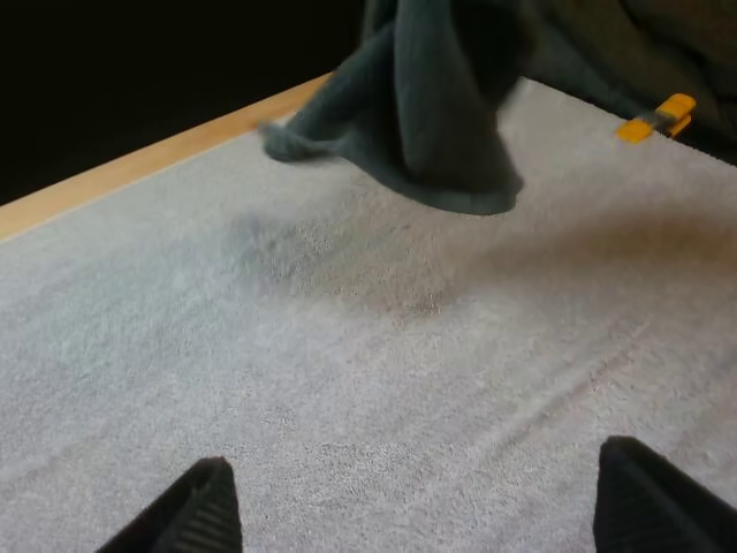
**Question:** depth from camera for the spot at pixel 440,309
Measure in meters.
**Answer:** 0.438

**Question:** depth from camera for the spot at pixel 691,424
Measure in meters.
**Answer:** 0.375

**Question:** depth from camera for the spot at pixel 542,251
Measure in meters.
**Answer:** 0.472

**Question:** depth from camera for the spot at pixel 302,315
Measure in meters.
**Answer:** 0.439

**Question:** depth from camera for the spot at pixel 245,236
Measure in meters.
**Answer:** 0.492

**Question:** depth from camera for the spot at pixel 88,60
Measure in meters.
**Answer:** 0.575

